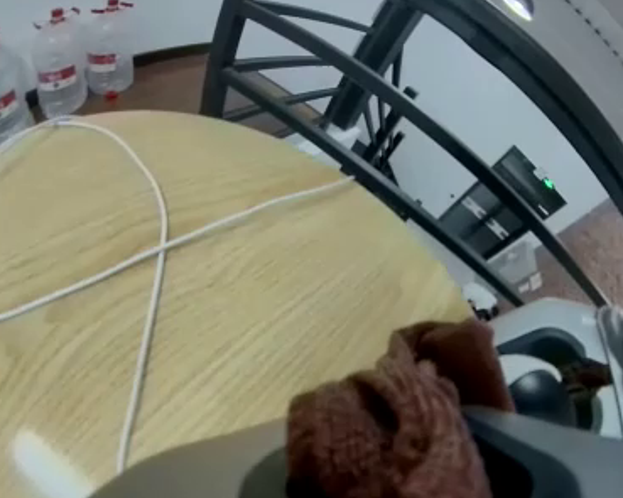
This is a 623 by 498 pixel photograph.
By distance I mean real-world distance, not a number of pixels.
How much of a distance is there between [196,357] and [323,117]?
5.348ft

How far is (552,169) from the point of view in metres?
2.442

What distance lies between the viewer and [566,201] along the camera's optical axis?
251.6cm

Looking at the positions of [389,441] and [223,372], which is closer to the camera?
[389,441]

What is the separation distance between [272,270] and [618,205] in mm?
550

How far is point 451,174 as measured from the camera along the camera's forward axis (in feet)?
10.554

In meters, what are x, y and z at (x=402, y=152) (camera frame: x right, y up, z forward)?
(1.211, 1.398, 3.379)

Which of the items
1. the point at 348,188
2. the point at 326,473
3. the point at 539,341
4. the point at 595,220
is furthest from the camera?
the point at 595,220

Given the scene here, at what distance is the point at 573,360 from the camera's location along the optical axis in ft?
0.294

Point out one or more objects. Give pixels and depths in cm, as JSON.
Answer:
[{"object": "cloth", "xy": [394, 456], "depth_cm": 5.9}]

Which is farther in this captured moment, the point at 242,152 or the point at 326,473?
the point at 242,152

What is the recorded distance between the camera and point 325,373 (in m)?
0.155

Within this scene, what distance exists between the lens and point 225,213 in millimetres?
206

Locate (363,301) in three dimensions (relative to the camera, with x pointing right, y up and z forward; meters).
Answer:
(0.041, -0.042, 0.198)

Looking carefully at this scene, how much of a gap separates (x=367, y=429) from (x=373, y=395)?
0.012 metres

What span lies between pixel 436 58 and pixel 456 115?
77.2cm

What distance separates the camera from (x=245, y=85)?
619 millimetres

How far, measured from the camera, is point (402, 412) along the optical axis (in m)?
0.068
